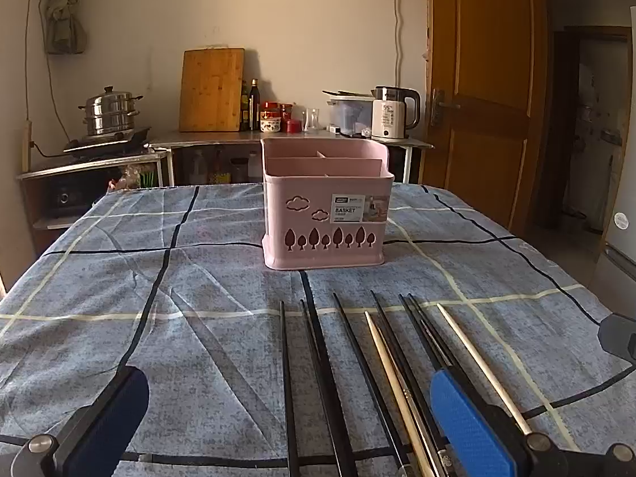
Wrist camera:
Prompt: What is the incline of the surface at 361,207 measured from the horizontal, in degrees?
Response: 88

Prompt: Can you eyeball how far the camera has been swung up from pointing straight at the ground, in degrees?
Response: 66

